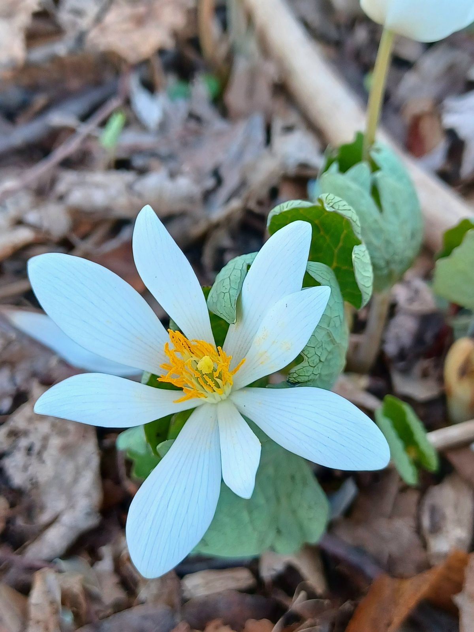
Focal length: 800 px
### In the real world, how wide is the white flower at (198, 378)?
about 0.045 meters

### Whats the length of the white petal at (177, 497)
about 0.023 meters

### Would you mind estimating how wide the white petal at (177, 497) is?
about 0.010 meters

### Which one is less deep in the scene, the white petal at (177, 497) or the green lobed leaf at (378, 206)?
the white petal

### Depth reading at the white flower at (198, 378)?
about 0.105 meters

